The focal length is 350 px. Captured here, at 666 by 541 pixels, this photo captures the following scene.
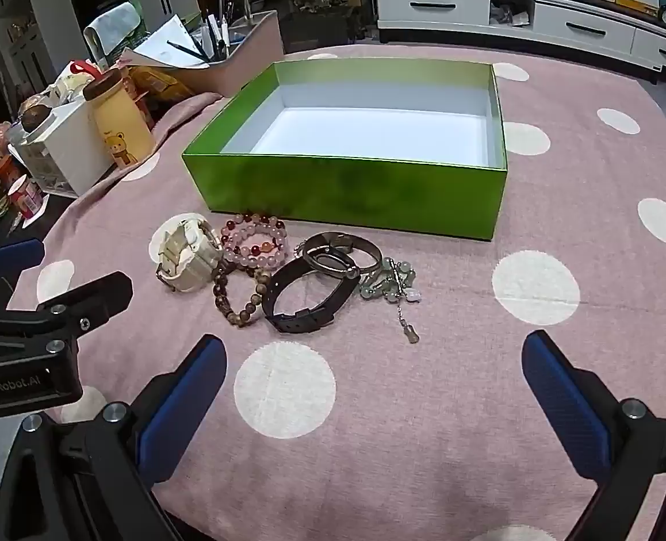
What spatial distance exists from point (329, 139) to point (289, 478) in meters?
0.337

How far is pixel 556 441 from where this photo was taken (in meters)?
0.169

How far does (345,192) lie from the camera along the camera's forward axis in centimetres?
27.0

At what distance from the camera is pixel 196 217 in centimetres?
34.8

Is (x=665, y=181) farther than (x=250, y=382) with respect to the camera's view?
Yes

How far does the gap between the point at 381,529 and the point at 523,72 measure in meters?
0.605

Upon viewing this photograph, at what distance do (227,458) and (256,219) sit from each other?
0.688 feet

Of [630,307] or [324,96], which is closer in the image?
[630,307]

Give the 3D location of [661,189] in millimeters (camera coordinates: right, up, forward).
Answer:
(362, 80, 258)

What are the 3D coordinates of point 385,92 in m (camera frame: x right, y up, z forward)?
(0.059, 0.214, 0.386)

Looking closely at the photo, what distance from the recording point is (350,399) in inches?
8.54

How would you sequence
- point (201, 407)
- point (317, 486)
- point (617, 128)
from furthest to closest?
point (617, 128)
point (317, 486)
point (201, 407)

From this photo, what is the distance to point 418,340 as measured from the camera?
232 millimetres

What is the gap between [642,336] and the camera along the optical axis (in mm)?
187

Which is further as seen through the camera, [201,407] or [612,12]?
[612,12]

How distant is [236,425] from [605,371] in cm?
25.4

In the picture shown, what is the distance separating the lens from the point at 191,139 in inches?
17.71

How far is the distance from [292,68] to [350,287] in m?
0.307

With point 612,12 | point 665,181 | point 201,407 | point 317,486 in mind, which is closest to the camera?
point 201,407

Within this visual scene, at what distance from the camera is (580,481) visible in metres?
0.148

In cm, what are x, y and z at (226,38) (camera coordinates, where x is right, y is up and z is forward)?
(-19.1, 37.7, 47.9)

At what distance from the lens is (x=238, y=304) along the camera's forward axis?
0.275 meters

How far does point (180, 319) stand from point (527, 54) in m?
2.003
